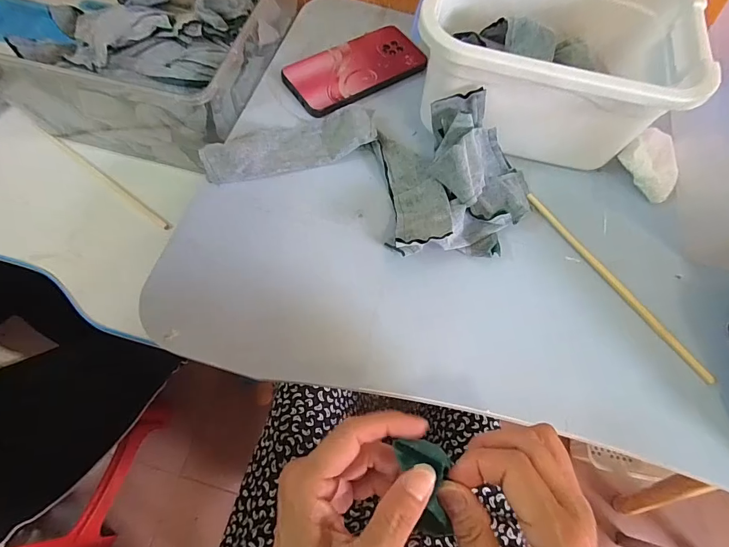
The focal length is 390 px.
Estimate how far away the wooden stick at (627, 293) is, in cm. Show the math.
Edges: (526, 196), (714, 383)
True size parallel to the image plane ~ 25.8 cm
Size in pixels = sqrt((714 - 526)**2 + (383 - 196)**2) = 265 px
Depth = focal length * true size / size in pixels = 390 * 25.8 / 265 = 38.0 cm
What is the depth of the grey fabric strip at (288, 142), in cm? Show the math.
Edges: (204, 170), (375, 126)
True size parallel to the image plane ~ 18.3 cm
Size in pixels = sqrt((375 - 204)**2 + (170 - 126)**2) = 177 px
Depth = focal length * true size / size in pixels = 390 * 18.3 / 177 = 40.3 cm
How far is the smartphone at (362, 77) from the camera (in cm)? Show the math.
Edges: (293, 95), (414, 43)
True size parallel to the image plane ~ 15.3 cm
Size in pixels = sqrt((414 - 293)**2 + (95 - 43)**2) = 132 px
Depth = focal length * true size / size in pixels = 390 * 15.3 / 132 = 45.2 cm
